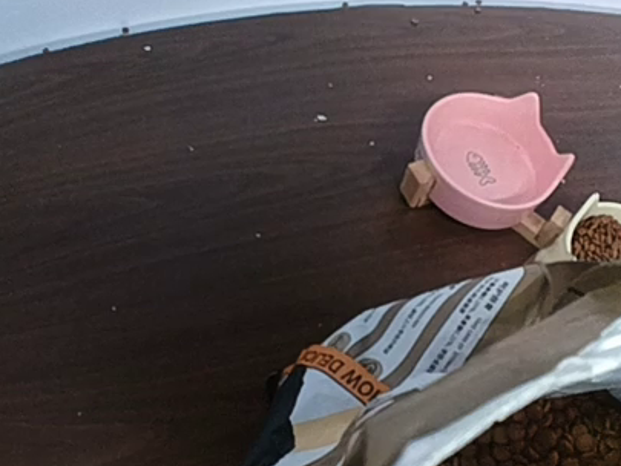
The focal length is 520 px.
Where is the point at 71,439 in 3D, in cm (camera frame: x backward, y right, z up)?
(-32.7, -17.5, -14.7)

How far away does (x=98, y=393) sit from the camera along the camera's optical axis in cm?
34.7

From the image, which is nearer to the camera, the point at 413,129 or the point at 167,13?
the point at 413,129

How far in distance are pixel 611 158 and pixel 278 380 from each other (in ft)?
1.420

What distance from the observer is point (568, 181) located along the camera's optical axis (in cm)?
48.3

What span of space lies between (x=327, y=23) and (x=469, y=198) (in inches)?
11.75

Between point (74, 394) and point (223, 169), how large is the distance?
228mm

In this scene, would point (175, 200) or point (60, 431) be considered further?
point (175, 200)

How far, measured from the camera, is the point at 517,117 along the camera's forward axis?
0.450 metres

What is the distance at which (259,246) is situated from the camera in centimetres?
41.7

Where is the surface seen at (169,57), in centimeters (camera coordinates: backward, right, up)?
(-52.4, -15.2, 19.0)

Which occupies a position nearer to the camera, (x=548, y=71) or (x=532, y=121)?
(x=532, y=121)

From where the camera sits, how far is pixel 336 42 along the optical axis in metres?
0.554

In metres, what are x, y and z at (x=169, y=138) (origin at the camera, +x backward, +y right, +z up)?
(-0.467, -0.132, 0.089)

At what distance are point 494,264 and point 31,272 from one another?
1.294ft

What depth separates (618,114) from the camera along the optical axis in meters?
0.549

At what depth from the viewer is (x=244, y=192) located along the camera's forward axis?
44.2cm

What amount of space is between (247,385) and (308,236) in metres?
0.133

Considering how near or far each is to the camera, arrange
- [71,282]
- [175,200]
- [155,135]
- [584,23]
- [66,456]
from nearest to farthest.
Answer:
[66,456], [71,282], [175,200], [155,135], [584,23]

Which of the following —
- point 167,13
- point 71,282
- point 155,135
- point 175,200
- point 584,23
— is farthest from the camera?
point 584,23

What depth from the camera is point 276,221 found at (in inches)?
16.95

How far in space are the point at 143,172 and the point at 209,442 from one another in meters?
0.241

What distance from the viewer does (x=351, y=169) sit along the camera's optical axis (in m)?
0.464
